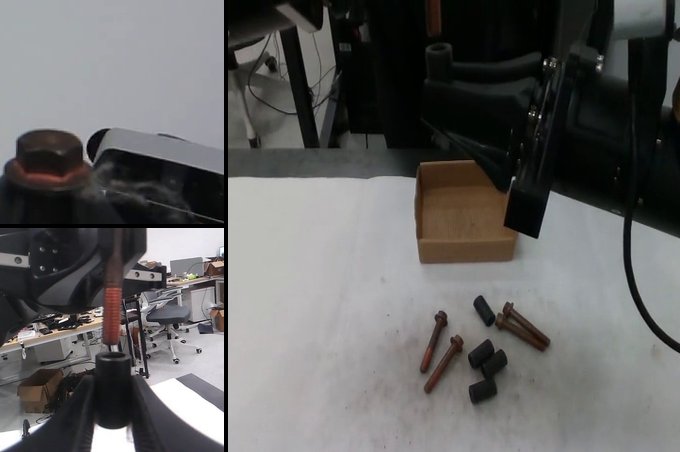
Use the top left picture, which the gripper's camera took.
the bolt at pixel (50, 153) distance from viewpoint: 103 mm.
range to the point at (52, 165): 104 mm.
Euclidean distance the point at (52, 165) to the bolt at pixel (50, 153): 3 mm.
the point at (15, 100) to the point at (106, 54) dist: 133 mm.
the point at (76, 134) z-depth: 635 mm.
